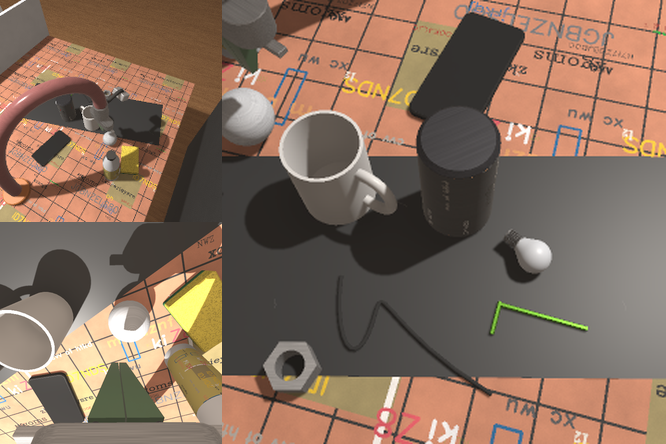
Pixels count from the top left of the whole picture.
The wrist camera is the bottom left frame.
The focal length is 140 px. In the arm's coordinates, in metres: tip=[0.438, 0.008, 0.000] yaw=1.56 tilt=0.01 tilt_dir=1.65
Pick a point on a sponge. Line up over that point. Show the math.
Sponge: at (205, 310)
Going straight down, the gripper lands at: (115, 337)
Gap right in the picture ≈ 0.122 m
Gap up in the picture ≈ 0.033 m
Picture right, in the arm's axes = (cos(yaw), sin(yaw)) = (cos(1.56), sin(1.56)) = (0.011, 1.000)
Picture up, in the arm's axes = (-sin(yaw), cos(yaw)) = (-1.000, 0.011)
Move = gap right × picture right + gap up × picture up = 0.122 × (0.011, 1.000) + 0.033 × (-1.000, 0.011) = (-0.032, 0.122) m
Target = tip + move = (0.438, 0.008) + (-0.032, 0.122) = (0.406, 0.130) m
Distance to move = √((-0.032)² + 0.122²) = 0.126 m
Lined up before moving (within 0.02 m)? 0.126 ≥ 0.02, so no
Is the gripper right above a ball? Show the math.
Ball: at (129, 321)
Going straight down, the gripper lands at: (115, 337)
Gap right in the picture ≈ 0.015 m
Gap up in the picture ≈ 0.030 m
Picture right, in the arm's axes = (cos(yaw), sin(yaw)) = (cos(1.56), sin(1.56)) = (0.011, 1.000)
Picture up, in the arm's axes = (-sin(yaw), cos(yaw)) = (-1.000, 0.011)
Move = gap right × picture right + gap up × picture up = 0.015 × (0.011, 1.000) + 0.030 × (-1.000, 0.011) = (-0.030, 0.015) m
Target = tip + move = (0.438, 0.008) + (-0.030, 0.015) = (0.408, 0.023) m
Distance to move = √((-0.030)² + 0.015²) = 0.034 m
Lined up (within 0.02 m)? 0.034 ≥ 0.02, so no
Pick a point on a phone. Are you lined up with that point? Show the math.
Phone: at (57, 397)
Going straight down, the gripper lands at: (115, 337)
Gap right in the picture ≈ -0.116 m
Gap up in the picture ≈ -0.157 m
Picture right, in the arm's axes = (cos(yaw), sin(yaw)) = (cos(1.56), sin(1.56)) = (0.011, 1.000)
Picture up, in the arm's axes = (-sin(yaw), cos(yaw)) = (-1.000, 0.011)
Move = gap right × picture right + gap up × picture up = -0.116 × (0.011, 1.000) + (-0.157) × (-1.000, 0.011) = (0.156, -0.118) m
Target = tip + move = (0.438, 0.008) + (0.156, -0.118) = (0.594, -0.110) m
Distance to move = √(0.156² + (-0.118)²) = 0.196 m
Lined up (within 0.02 m)? 0.196 ≥ 0.02, so no
